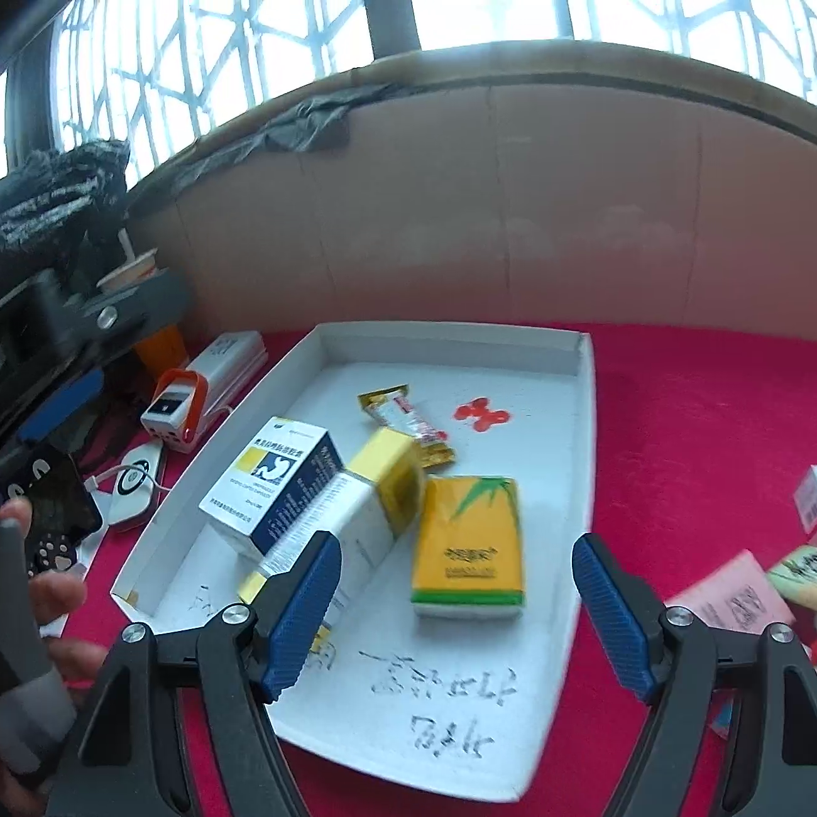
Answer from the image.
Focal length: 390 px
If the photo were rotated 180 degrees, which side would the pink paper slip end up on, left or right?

left

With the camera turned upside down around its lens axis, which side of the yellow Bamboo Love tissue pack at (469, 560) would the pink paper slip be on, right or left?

left

